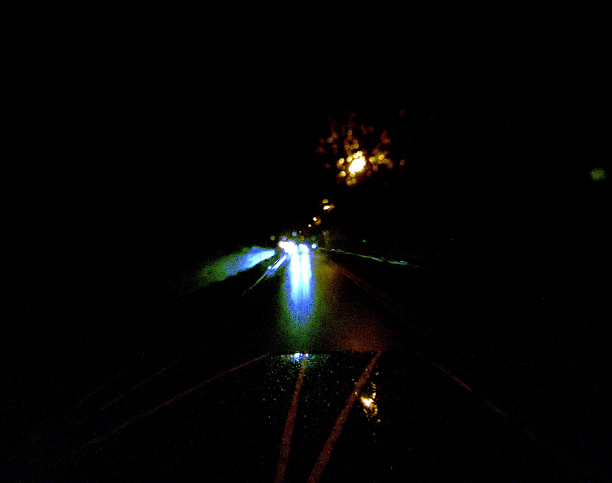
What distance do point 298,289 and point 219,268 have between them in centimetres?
303

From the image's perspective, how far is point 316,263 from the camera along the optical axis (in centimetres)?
1615

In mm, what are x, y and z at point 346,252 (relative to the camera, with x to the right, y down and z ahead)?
(4948, 1079, 26813)

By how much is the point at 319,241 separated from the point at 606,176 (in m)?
69.8

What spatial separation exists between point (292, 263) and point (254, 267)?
420 cm

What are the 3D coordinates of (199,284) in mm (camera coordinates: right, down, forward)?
(-3129, 1181, 6261)

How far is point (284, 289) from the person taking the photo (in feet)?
25.5

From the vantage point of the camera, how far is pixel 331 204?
1983 centimetres

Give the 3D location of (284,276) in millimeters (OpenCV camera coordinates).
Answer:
(-1101, 1603, 10383)

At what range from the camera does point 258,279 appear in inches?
354

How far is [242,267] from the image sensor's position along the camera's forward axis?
10.7m

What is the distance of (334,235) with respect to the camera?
138ft

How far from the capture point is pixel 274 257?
21688mm

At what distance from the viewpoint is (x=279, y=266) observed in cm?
1567

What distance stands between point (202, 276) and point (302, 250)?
2438cm

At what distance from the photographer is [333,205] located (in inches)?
760

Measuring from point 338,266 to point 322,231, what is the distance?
54.1m
